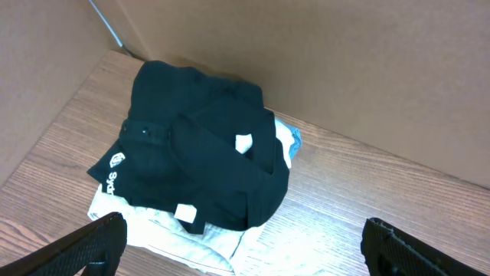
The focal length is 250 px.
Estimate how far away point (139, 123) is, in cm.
35.1
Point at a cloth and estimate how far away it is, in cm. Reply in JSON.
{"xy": [213, 252], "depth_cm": 36.3}
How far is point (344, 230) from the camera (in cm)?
44.4
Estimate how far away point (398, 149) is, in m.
0.471
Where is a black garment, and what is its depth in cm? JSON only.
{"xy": [182, 167], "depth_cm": 32.1}
